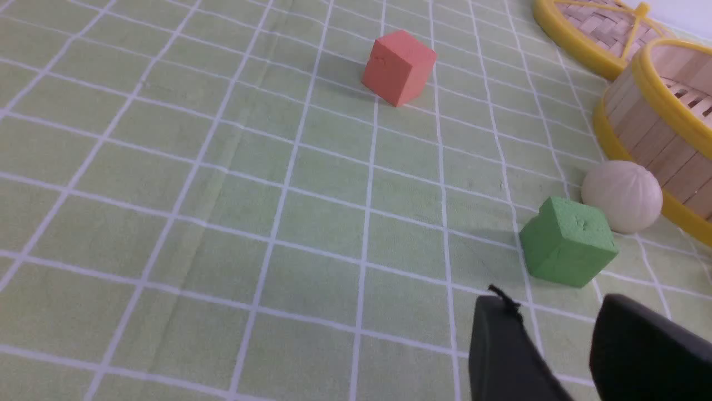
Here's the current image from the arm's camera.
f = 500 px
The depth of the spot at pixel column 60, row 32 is 12.0 inches.
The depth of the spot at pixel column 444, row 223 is 11.7 inches.
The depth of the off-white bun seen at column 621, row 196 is 13.0 inches.
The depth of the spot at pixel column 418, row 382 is 8.8 inches.
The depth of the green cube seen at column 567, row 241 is 10.5 inches.
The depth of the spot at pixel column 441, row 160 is 13.3 inches.
